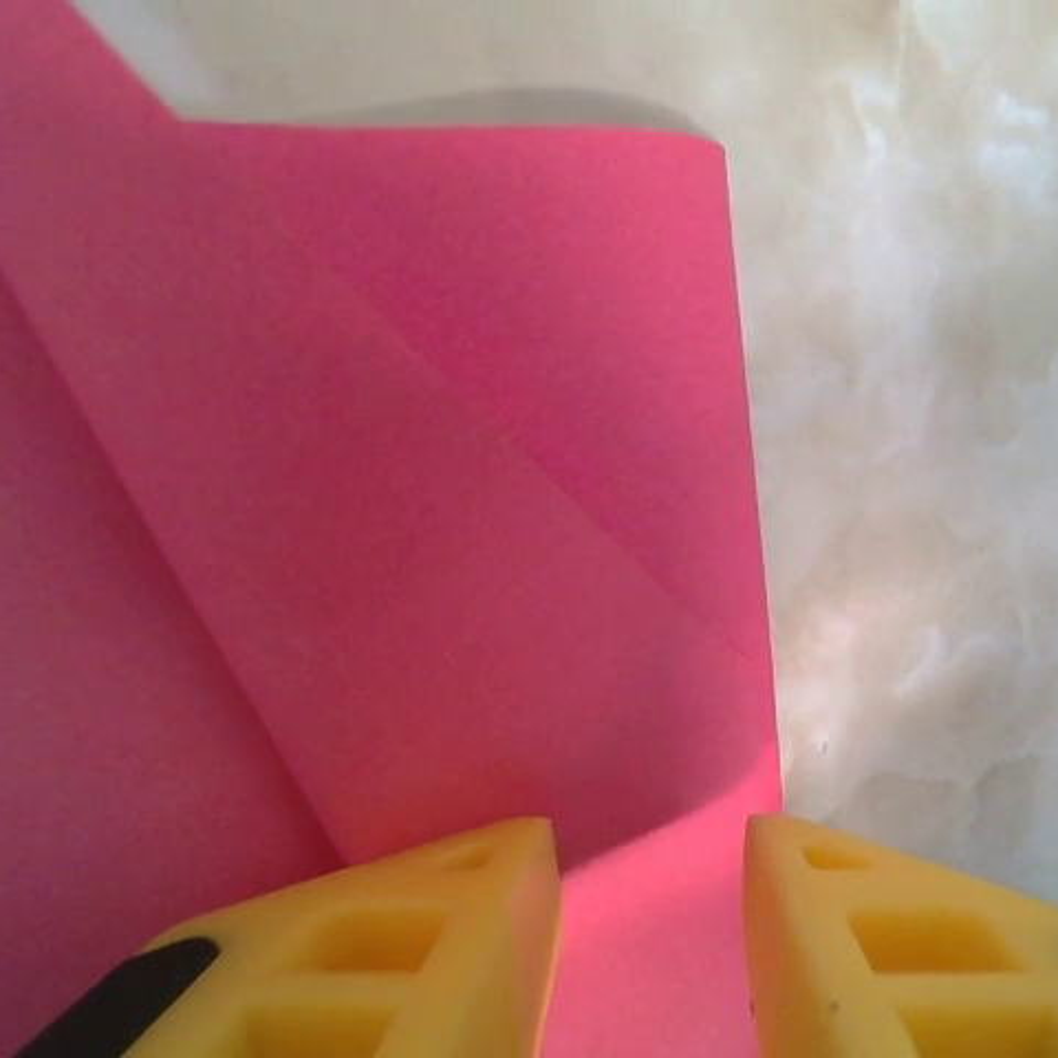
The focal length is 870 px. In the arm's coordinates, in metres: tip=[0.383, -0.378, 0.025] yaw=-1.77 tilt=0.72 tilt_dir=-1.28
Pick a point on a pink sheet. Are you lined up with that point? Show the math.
Pink sheet: pixel (355, 534)
Going straight down, the gripper lands at: (624, 839)
Offset right in the picture: about -0.029 m
Offset up in the picture: about 0.037 m
Picture right, in the arm's axes = (cos(yaw), sin(yaw)) = (cos(-1.77), sin(-1.77)) = (-0.198, -0.980)
Picture up, in the arm's axes = (-sin(yaw), cos(yaw)) = (0.980, -0.198)
Move = offset right * picture right + offset up * picture up = -0.029 * (-0.198, -0.980) + 0.037 * (0.980, -0.198) = (0.042, 0.021) m
Target = tip + move = (0.383, -0.378) + (0.042, 0.021) = (0.425, -0.357) m
Distance to move = sqrt(0.042^2 + 0.021^2) = 0.047 m
Lined up (within 0.02 m)? 0.047 >= 0.02, so no
